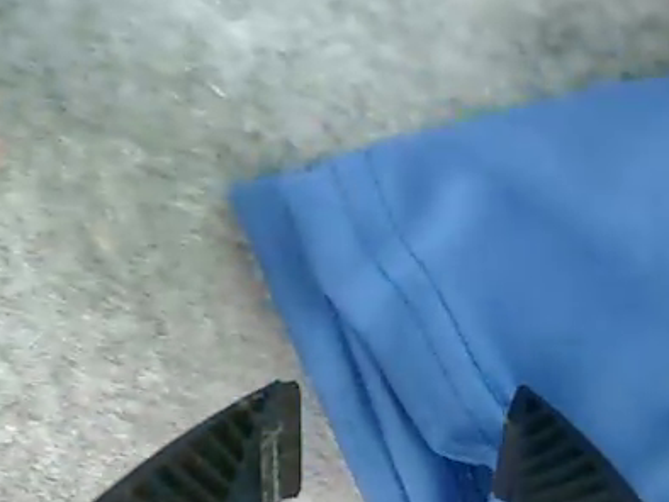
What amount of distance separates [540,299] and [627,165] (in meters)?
0.026

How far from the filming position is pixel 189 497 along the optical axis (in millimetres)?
100

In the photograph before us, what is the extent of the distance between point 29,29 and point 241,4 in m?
0.038

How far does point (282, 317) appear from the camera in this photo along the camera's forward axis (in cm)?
15.4

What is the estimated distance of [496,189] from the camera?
0.129 metres

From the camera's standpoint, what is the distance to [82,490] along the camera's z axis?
205mm

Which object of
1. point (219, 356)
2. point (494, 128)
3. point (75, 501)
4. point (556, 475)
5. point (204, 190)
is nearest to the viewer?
point (556, 475)

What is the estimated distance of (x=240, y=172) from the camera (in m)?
0.149

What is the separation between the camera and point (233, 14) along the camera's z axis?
13.3 cm

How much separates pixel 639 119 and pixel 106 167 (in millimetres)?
98

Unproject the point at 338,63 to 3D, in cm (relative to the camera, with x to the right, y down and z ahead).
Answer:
(0.1, -3.3, 13.6)

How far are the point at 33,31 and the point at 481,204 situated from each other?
0.084 meters

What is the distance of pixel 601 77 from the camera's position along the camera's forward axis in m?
0.131

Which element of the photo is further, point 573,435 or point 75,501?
point 75,501

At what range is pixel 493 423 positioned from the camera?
5.41 inches

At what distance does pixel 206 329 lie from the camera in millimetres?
171

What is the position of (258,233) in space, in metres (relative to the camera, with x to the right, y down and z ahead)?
(-0.015, -0.003, 0.150)

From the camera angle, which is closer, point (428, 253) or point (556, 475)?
point (556, 475)

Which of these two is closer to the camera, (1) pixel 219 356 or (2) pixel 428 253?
(2) pixel 428 253

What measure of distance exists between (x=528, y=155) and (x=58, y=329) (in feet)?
0.366

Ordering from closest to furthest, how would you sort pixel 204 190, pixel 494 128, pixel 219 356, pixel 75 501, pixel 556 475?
pixel 556 475
pixel 494 128
pixel 204 190
pixel 219 356
pixel 75 501

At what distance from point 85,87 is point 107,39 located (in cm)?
1.1

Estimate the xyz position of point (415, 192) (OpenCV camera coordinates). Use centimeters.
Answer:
(1.4, -1.0, 13.2)
